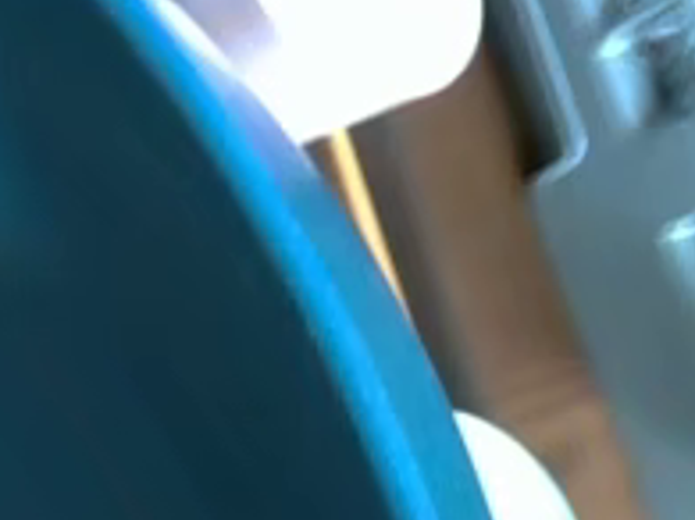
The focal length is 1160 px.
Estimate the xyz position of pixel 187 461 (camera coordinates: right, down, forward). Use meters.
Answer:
(-0.016, 0.021, 0.121)

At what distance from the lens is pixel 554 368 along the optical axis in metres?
0.43

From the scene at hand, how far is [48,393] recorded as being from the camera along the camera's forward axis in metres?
0.13

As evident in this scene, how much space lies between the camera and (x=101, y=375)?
12.6cm

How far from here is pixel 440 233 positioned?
41.8 cm

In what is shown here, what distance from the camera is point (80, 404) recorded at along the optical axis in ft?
0.42

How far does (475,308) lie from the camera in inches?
16.42

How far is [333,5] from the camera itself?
0.32 metres

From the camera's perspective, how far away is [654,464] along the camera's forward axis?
428 millimetres

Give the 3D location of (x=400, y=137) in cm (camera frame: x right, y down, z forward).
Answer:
(2.0, -4.4, 42.0)

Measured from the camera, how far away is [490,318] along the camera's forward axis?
421 millimetres

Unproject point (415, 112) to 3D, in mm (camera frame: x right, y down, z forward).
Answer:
(26, -54, 427)
